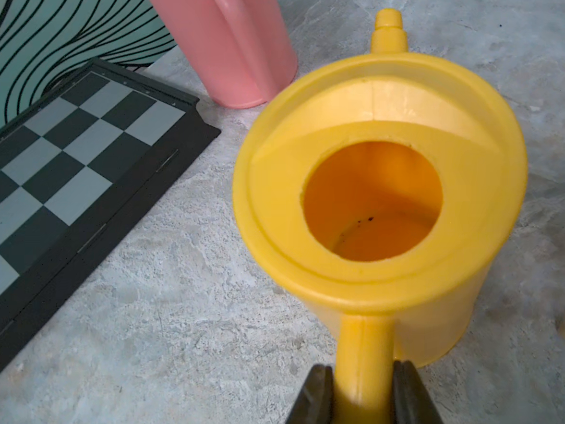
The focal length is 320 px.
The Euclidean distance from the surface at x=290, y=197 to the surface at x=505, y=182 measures 3 in.
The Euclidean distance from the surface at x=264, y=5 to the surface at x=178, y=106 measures 4 in.
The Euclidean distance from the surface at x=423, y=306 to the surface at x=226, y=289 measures 6 in.
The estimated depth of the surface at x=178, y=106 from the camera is 11 in.
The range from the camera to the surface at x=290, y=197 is 4 in.
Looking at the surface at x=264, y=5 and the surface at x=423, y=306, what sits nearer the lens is the surface at x=423, y=306.
